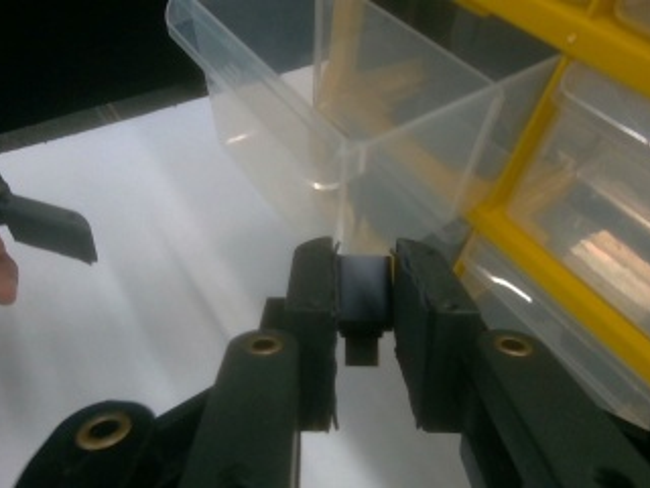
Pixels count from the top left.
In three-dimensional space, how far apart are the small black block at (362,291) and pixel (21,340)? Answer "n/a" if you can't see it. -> 28.9 cm
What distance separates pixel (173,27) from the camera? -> Roughly 18.0 cm from the viewpoint.
